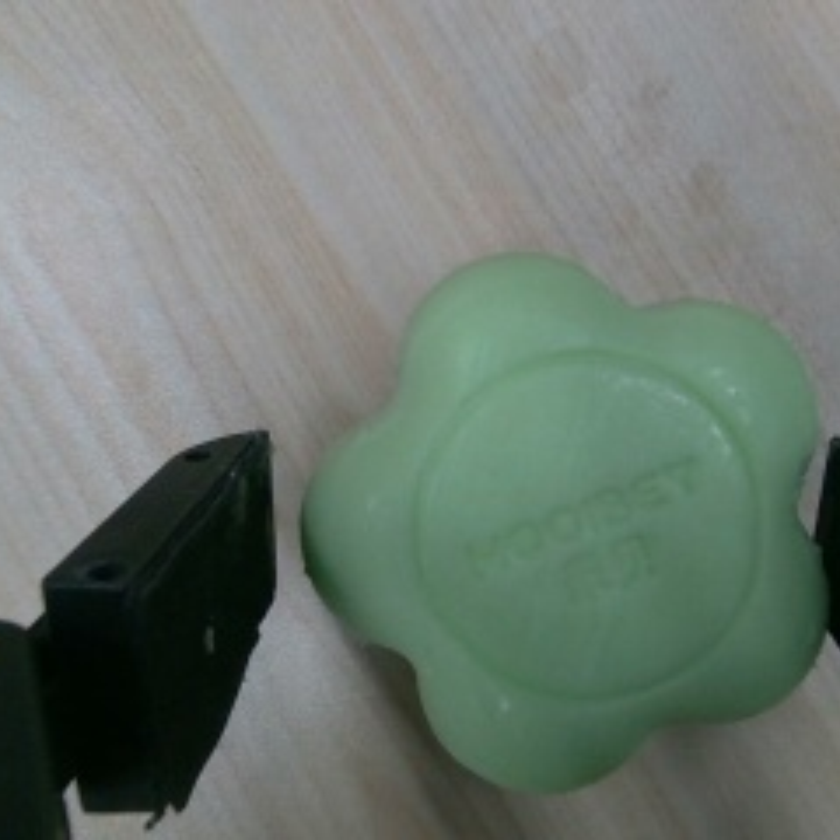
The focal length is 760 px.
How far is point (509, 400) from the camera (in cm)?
8.5
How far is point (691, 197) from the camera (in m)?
0.120
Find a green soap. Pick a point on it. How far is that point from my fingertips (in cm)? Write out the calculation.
Where the fingertips would meet: at (527, 463), depth: about 11.2 cm
Green soap: at (558, 544), depth: about 8.5 cm
Ahead = object depth - fingertip depth = 8.5 - 11.2 = -2.7 cm
Right of the fingertips: about 0.1 cm
Down from the fingertips: about 0.7 cm
Straight-line distance = sqrt(ahead^2 + right^2 + down^2) = sqrt((-2.7)^2 + 0.1^2 + 0.7^2) = 2.8 cm
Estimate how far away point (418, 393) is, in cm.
8.8
